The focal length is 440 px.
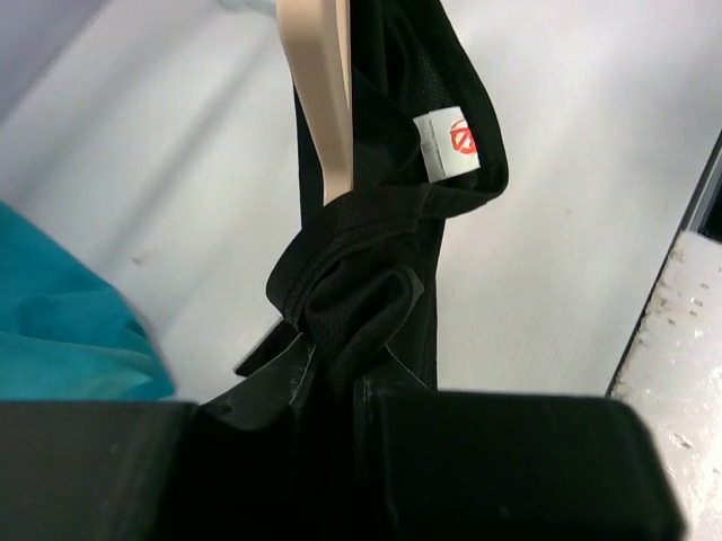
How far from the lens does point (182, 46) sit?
0.52 m

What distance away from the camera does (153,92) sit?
504 millimetres

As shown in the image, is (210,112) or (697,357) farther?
(210,112)

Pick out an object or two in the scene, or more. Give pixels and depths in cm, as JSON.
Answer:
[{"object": "small white label", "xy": [448, 144], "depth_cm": 19.3}, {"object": "t-shirt", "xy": [378, 299], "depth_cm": 11.4}]

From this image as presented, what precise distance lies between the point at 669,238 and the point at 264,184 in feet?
1.29

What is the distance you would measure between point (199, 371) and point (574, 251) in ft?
1.20

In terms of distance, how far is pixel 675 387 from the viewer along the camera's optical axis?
0.36m

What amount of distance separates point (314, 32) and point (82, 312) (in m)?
0.42

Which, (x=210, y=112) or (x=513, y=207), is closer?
(x=513, y=207)

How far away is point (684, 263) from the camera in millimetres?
394

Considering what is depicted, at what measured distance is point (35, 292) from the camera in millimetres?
415

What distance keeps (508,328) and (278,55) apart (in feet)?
1.28

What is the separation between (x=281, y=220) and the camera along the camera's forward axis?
44.3cm

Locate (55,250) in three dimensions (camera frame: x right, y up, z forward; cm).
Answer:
(-31.0, 2.8, 45.0)

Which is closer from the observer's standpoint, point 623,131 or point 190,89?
point 623,131

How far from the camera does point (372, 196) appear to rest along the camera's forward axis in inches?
4.61

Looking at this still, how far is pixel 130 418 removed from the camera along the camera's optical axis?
0.110 feet

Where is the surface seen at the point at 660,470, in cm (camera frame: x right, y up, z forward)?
(2.2, -1.4, 3.2)
